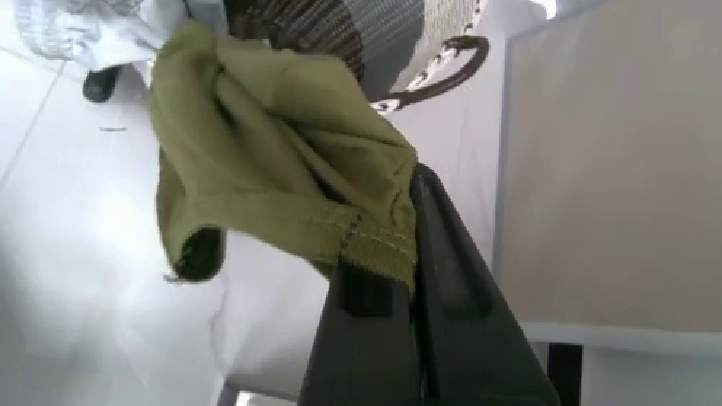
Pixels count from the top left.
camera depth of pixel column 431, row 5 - 74.0 centimeters
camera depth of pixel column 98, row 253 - 73.3 centimeters
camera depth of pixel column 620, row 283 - 89.7 centimeters
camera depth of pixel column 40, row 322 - 68.2 centimeters
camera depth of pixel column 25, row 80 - 71.4 centimeters
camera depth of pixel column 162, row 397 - 74.8 centimeters
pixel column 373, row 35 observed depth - 84.7 centimeters
